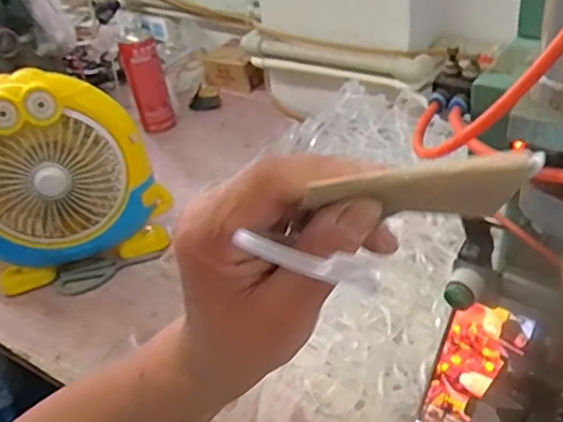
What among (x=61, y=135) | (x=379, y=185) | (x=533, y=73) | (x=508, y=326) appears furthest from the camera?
(x=61, y=135)

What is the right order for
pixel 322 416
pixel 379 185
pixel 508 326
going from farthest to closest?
pixel 322 416
pixel 508 326
pixel 379 185

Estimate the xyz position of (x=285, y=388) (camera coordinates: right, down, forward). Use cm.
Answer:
(0.5, 20.0, 69.6)

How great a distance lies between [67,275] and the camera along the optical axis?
89.7 centimetres

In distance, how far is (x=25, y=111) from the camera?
78.4 centimetres

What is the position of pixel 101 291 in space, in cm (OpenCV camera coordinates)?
(-24.7, 11.2, 88.5)

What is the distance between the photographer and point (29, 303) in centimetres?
87.8

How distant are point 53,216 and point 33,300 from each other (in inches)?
4.63

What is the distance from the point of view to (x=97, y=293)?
0.88 meters

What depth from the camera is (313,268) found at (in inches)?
7.05

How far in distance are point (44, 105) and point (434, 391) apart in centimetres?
56.5

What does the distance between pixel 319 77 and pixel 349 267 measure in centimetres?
108.0

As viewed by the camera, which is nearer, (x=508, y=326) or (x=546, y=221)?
(x=546, y=221)

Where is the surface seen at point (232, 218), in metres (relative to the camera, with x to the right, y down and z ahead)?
(-0.016, 0.003, 0.214)

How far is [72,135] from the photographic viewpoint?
33.07 inches

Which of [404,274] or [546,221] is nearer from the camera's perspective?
[546,221]

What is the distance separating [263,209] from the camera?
0.21 m

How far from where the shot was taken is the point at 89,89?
0.80 metres

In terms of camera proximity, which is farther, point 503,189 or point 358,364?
point 358,364

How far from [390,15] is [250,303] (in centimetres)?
113.7

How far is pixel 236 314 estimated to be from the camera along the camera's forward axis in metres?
0.23

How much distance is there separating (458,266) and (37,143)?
63.9cm

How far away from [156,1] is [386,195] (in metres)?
1.47
